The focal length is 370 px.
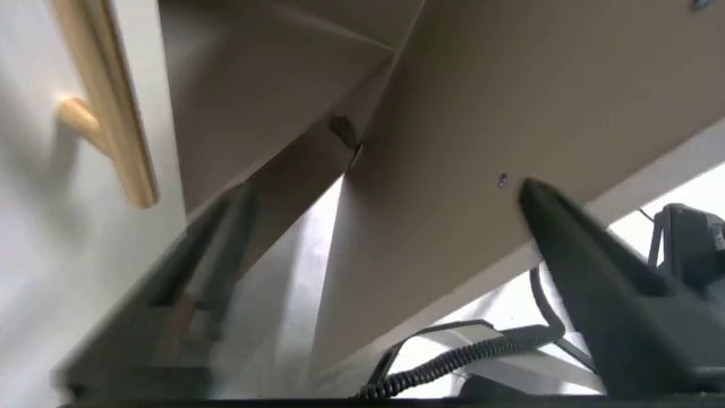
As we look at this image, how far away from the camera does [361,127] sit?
622 millimetres

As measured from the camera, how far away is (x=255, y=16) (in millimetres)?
488

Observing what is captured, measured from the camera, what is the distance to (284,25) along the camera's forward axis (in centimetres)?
50.5
